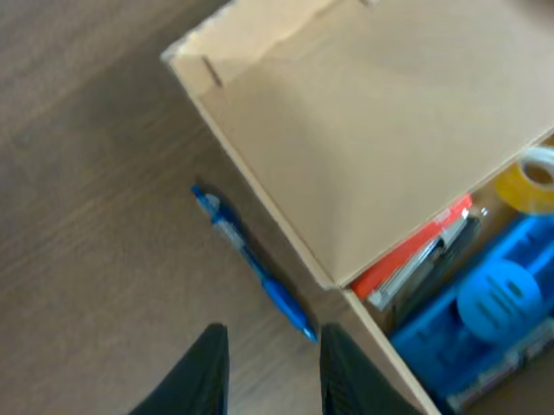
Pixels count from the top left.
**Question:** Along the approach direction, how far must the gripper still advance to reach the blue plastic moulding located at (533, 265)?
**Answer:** 0.136 m along the approach axis.

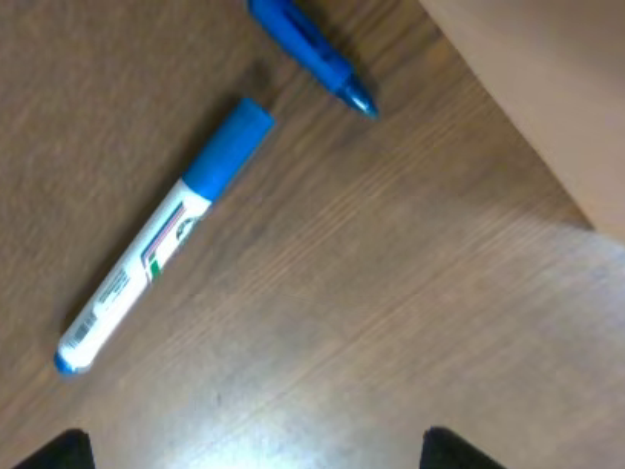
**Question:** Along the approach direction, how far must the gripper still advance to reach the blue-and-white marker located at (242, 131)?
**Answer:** 0.111 m along the approach axis.

